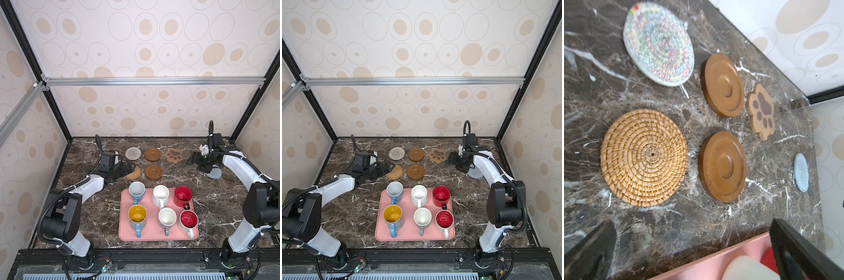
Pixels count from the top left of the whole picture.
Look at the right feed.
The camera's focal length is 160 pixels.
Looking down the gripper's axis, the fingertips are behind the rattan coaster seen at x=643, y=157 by 94mm.
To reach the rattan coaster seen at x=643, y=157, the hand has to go left.
